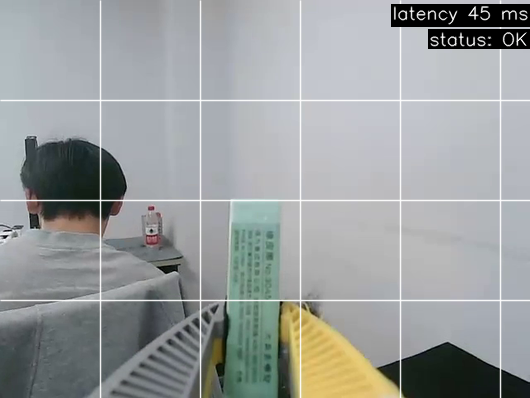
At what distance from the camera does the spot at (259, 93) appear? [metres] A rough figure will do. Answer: roughly 1.7 metres
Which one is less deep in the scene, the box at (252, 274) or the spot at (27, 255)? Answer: the box at (252, 274)
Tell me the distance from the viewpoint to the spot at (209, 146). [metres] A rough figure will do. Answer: roughly 1.9 metres
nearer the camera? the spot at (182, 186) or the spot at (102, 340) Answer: the spot at (102, 340)
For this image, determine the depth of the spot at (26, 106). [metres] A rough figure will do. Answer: roughly 1.8 metres
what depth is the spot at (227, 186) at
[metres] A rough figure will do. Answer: roughly 1.9 metres
